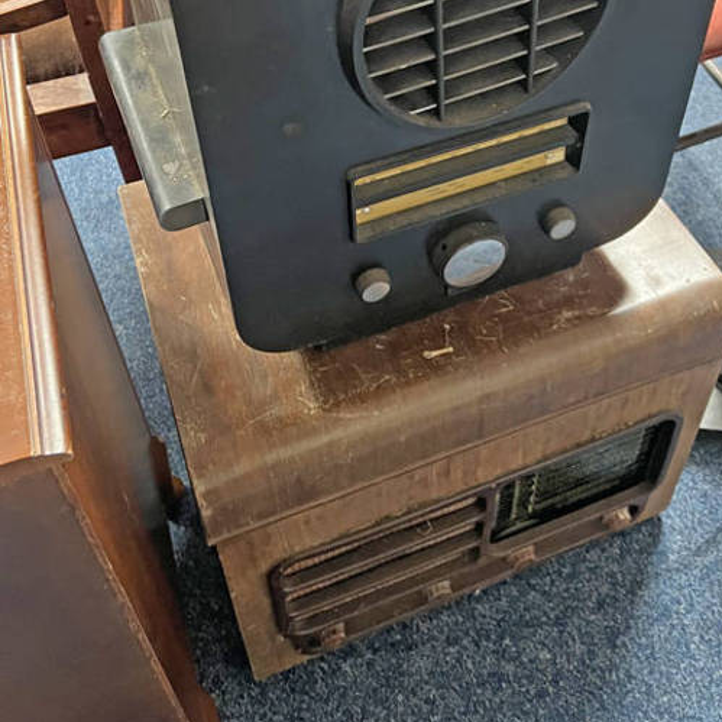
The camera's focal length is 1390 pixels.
Find the distance between the radio tuning dial at (469, 255) and the camera.
Approximately 1.110 meters
Could you estimate how far the wooden cased radio at (431, 431) is from the camera?
Approximately 1.184 meters
What's the camera's distance to the round speaker grille?
Approximately 0.962 meters
Distance of the radio tuning dial at (469, 255) relative to the round speaker grille at (486, 6)?
Approximately 0.233 meters
What's the range from the camera to the spot at (350, 31)?
Approximately 0.916 meters
What is the depth value of the spot at (511, 359)?
Approximately 1.194 meters
